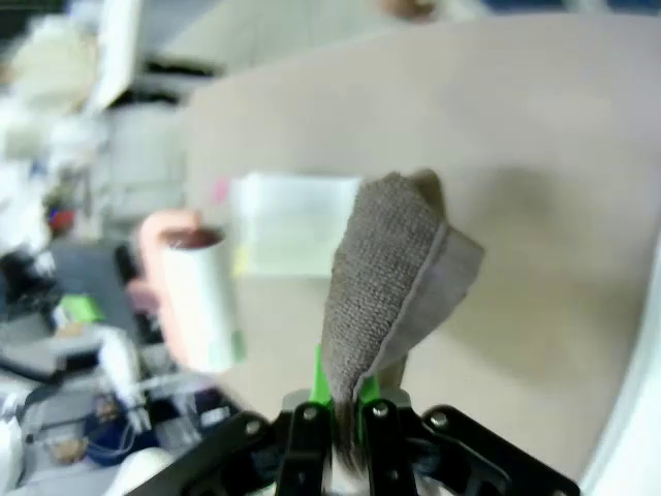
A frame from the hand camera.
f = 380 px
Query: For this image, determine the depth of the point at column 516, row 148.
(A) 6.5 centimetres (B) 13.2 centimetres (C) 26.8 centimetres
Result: C
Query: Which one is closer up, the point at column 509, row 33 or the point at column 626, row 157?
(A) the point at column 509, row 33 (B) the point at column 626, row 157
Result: B
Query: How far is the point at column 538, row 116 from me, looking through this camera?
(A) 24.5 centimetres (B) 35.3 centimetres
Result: A
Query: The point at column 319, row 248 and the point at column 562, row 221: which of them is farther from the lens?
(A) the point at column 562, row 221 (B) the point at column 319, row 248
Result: B
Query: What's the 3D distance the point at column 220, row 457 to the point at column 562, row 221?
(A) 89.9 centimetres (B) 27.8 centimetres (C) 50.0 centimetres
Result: B
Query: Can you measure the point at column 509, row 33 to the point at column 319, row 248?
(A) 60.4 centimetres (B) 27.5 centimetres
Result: B
